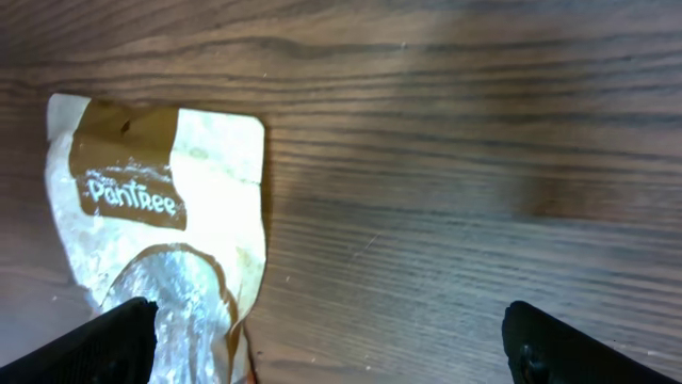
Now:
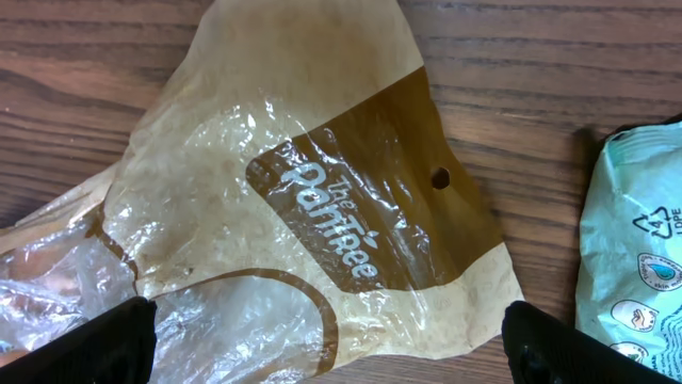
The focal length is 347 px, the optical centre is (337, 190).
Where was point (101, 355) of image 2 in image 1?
on the gripper
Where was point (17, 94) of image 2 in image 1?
[273, 58]
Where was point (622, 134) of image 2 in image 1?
out of view
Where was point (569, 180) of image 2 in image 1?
out of view
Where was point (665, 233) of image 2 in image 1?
out of view
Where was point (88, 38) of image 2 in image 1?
out of view
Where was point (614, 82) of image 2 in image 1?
out of view
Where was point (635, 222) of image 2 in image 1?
out of view
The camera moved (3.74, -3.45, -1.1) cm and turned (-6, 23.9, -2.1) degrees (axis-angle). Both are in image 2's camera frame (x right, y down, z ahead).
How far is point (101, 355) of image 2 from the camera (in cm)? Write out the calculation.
Same point in image 1: it moves with the camera, so can't triangulate
Depth by eye ≈ 7.3 cm
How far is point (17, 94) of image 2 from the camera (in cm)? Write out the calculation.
Same point in image 1: (273, 58)
Lens distortion: small
Corrected for the turn = (273, 58) rotated by (6, -23.9, 2.1) degrees = (98, -23)
Disparity in y = -23 − 94 = -117 px
Pixels from centre = -23 − 190 = -213 px
Depth = (focal length × move down − pixels from centre × move ahead) ÷ disparity = (347 × (-3.45) − (-213) × (-1.1)) ÷ (-117) = (-1197.15 − 234.3) ÷ (-117) = -1431.45 ÷ (-117) = 12.2 cm
